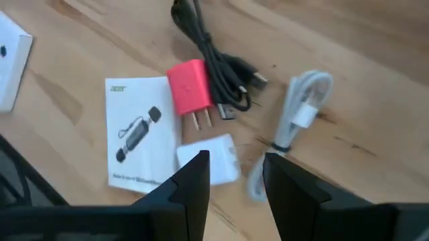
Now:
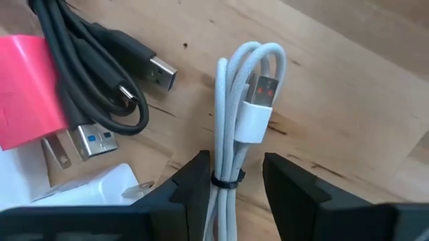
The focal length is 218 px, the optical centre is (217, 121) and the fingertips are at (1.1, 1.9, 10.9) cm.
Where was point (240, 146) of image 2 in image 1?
[294, 127]
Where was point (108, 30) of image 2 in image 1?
[232, 57]
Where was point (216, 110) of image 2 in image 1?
[284, 105]
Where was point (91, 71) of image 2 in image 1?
[225, 77]
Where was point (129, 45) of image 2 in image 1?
[243, 65]
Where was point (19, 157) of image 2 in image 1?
[176, 122]
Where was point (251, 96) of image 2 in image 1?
[306, 100]
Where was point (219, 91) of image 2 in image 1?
[288, 95]
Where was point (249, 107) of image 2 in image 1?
[304, 106]
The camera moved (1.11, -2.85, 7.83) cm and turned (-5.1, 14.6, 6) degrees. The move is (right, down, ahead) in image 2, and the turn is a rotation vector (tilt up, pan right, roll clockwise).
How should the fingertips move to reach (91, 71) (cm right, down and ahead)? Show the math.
Same point in image 1: (225, 77)
Lens distortion: small
With the camera's turn undone = (225, 77) rotated by (5.1, -14.6, -6) degrees = (162, 57)
Disparity in x = 162 - 91 = 71 px
Pixels from centre = 162 - 217 = -55 px
Depth = (focal length · move right - pixels from centre · move ahead) / disparity = (218 · 1.11 - (-55) · 7.83) / 71 = (241.98 - (-430.65)) / 71 = 672.63 / 71 = 9.5 cm
Right of the camera = (x - centre x) · depth / focal length = (91 - 217) · 9.5 / 218 = -5.5 cm
Down from the camera = (y - centre y) · depth / focal length = (71 - 121) · 9.5 / 218 = -2.2 cm
Offset = (right, down, depth) - fingertips = (-5.5, -2.2, 9.5) - (1.1, 1.9, 10.9) = (-6.6, -4.1, -1.4) cm
Between the fingers? no
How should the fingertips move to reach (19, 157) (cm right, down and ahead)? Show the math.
Same point in image 1: (176, 122)
Lens distortion: small
With the camera's turn undone = (176, 122) rotated by (5.1, -14.6, -6) degrees = (113, 109)
Disparity in x = 113 - 19 = 94 px
Pixels from centre = 113 - 217 = -104 px
Depth = (focal length · move right - pixels from centre · move ahead) / disparity = (218 · 1.11 - (-104) · 7.83) / 94 = (241.98 - (-814.32)) / 94 = 1056.3 / 94 = 11.2 cm
Right of the camera ≈ -10.4 cm
Down from the camera ≈ 1.9 cm
Offset = (right, down, depth) - fingertips = (-10.4, 1.9, 11.2) - (1.1, 1.9, 10.9) = (-11.5, 0.0, 0.3) cm
Between the fingers? no
